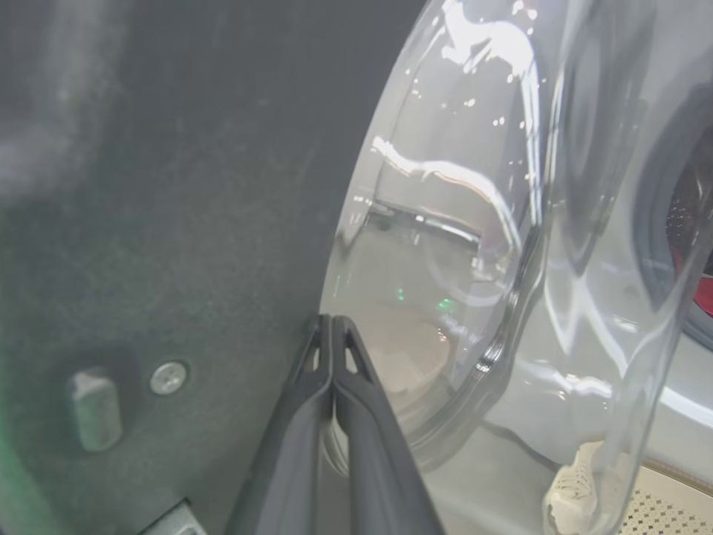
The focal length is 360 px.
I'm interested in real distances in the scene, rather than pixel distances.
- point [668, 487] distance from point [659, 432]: 7.4 centimetres.
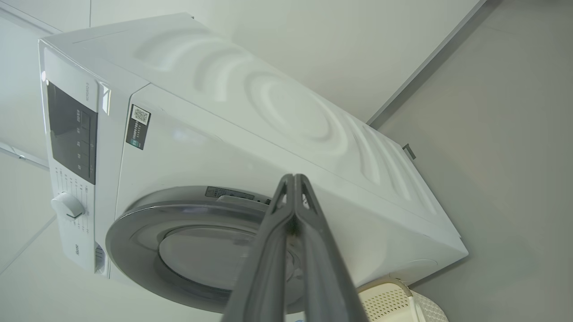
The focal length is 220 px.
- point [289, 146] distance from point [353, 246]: 23.0 centimetres.
